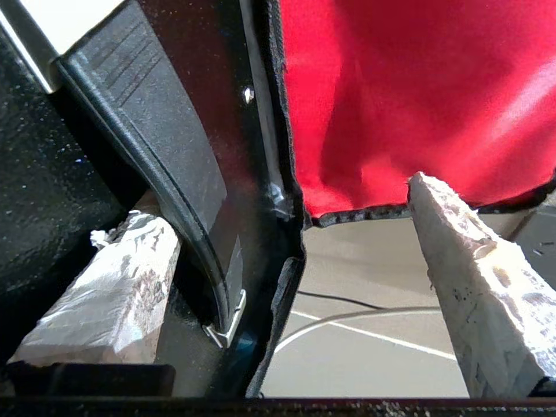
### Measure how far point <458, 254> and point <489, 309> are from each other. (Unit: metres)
0.016 m

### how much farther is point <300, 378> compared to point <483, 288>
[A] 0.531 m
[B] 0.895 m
A

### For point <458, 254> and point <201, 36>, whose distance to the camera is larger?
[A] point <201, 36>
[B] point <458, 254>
A

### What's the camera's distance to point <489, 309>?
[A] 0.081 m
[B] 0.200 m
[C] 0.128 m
A

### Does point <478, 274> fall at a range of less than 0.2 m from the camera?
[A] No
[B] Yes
B

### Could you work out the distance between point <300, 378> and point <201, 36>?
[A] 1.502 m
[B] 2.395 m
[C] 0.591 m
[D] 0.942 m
C

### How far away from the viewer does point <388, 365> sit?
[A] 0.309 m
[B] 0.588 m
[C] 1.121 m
B

